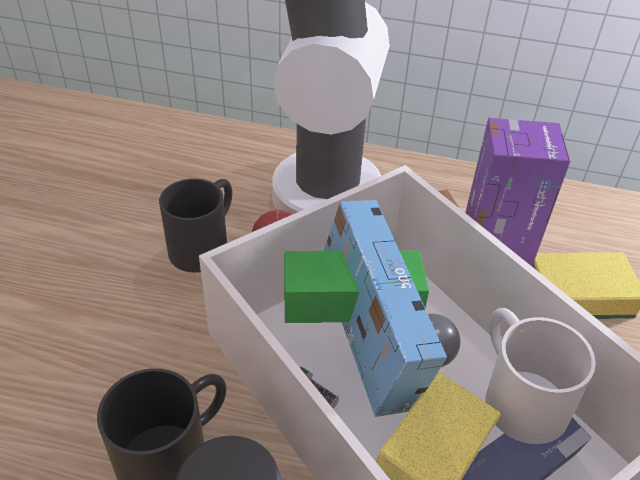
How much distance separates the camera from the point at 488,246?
694 mm

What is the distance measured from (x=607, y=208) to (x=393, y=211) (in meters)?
0.319

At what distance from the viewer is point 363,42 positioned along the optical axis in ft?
2.364

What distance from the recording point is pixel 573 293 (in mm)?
754

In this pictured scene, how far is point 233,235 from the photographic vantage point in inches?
33.60

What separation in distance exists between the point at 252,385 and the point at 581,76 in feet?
2.315

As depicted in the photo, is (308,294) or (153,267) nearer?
(308,294)

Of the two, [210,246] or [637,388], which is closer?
[637,388]

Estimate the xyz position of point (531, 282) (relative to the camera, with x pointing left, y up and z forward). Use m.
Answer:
(-0.204, -0.041, 0.661)

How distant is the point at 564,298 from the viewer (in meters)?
0.636

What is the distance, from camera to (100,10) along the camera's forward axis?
117.9 centimetres

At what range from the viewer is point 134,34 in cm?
119.5

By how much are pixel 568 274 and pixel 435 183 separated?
9.30 inches

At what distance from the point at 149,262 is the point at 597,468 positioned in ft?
1.731

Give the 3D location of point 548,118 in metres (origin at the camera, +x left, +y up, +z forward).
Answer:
(-0.367, 0.195, 1.102)

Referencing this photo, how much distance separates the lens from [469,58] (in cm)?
106.7

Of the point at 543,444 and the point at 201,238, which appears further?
the point at 201,238
